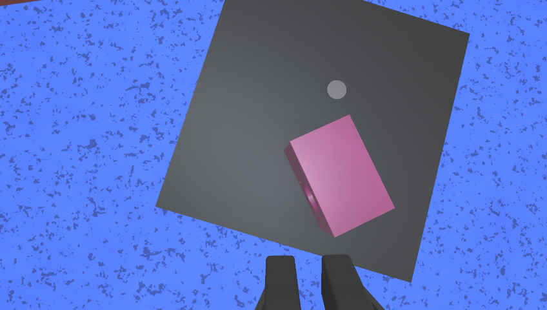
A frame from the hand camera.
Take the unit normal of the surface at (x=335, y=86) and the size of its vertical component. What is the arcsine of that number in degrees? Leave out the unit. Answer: 90
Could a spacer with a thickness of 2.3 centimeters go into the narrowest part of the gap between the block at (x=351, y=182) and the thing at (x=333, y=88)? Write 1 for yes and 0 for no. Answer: 1
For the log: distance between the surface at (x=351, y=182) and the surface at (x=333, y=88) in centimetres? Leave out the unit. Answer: 12.6
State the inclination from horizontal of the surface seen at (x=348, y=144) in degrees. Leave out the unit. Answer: 0
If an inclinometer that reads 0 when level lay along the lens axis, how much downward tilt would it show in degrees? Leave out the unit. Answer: 83
